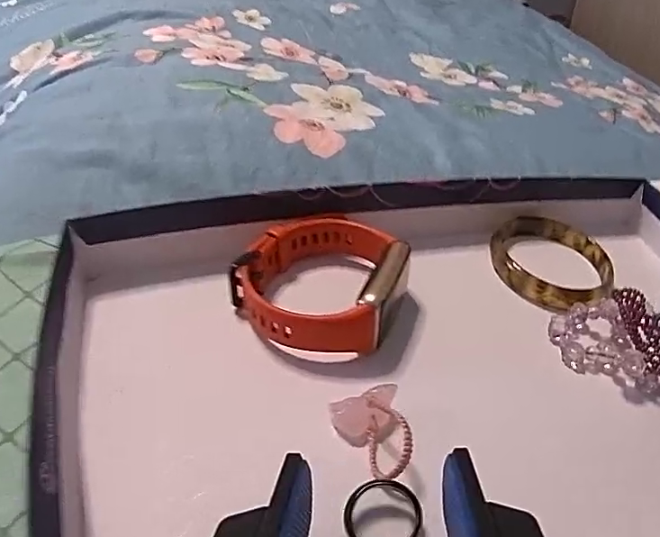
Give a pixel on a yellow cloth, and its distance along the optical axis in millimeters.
The camera can't see the yellow cloth from here.

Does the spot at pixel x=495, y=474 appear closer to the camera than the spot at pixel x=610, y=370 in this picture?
Yes.

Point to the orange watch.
x=320, y=295

